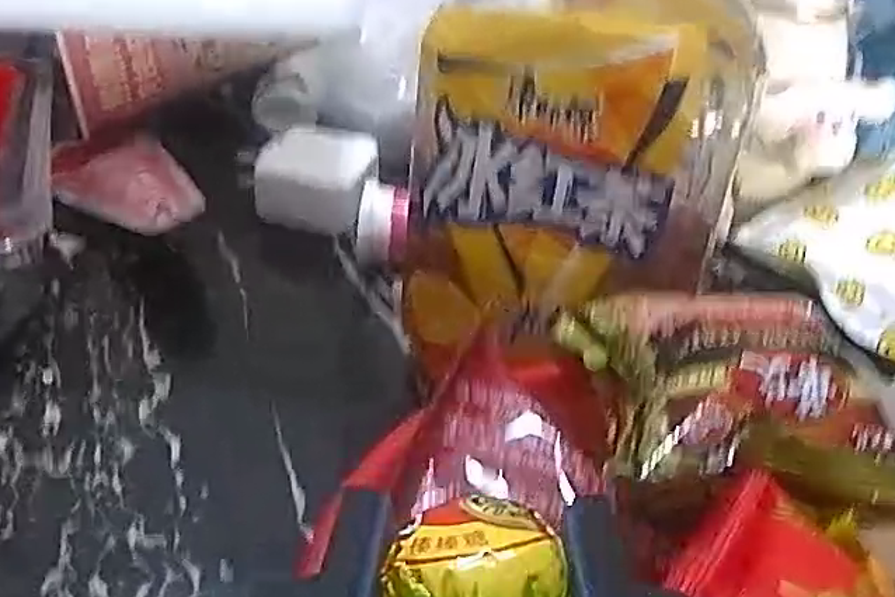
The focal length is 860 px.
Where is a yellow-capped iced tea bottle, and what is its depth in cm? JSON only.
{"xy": [592, 65], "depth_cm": 20.7}
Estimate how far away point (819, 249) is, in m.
0.343
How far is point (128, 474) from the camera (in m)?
0.256
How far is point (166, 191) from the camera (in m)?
0.344
